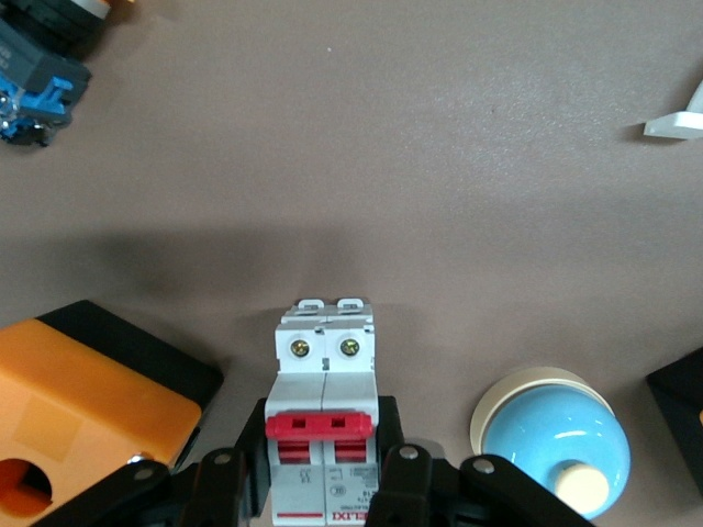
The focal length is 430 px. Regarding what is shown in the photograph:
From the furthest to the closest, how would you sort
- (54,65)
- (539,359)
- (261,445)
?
(539,359)
(54,65)
(261,445)

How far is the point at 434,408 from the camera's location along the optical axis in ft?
0.660

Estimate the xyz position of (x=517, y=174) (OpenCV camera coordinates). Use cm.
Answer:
(7.0, -3.9, 18.2)

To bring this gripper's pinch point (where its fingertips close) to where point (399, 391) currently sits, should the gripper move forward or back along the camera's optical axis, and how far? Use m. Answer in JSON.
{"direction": "forward", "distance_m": 0.036}

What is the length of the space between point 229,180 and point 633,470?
0.234m

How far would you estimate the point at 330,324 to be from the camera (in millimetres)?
158

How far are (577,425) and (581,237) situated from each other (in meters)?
0.079

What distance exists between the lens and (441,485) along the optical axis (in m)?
0.108

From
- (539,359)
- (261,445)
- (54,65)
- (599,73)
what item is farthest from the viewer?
(539,359)

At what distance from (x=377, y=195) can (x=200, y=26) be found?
3.97 inches

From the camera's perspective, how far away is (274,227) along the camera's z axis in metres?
0.188

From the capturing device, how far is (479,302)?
0.192 meters

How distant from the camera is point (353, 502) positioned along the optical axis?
136 mm

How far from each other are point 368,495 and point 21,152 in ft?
0.655

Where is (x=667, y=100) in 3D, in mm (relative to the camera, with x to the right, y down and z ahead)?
(131, -69, 176)

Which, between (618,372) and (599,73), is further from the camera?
(618,372)

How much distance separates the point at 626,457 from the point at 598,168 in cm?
12.0

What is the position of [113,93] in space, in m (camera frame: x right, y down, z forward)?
(-0.102, -0.073, 0.179)

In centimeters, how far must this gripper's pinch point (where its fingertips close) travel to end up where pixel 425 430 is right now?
6.3

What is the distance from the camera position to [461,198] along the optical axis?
184mm

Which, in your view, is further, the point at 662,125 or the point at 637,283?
the point at 637,283

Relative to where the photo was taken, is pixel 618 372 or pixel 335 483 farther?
pixel 618 372

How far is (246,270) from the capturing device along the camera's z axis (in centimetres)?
19.1

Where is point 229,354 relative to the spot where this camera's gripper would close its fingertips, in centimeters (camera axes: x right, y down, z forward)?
(-4.7, -1.8, 3.4)

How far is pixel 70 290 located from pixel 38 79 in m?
0.090

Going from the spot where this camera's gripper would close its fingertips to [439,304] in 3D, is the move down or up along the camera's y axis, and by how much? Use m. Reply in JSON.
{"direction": "up", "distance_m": 0.042}

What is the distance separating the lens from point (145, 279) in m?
0.192
